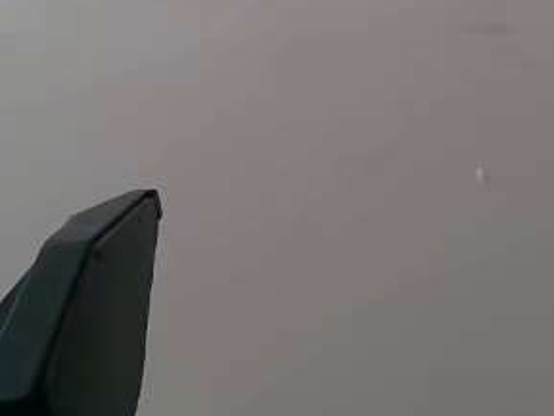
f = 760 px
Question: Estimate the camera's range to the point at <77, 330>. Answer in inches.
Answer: It's 3.6 in away.

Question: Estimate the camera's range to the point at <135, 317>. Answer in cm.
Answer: Approximately 11.1 cm.

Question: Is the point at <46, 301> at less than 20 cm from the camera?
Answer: Yes.

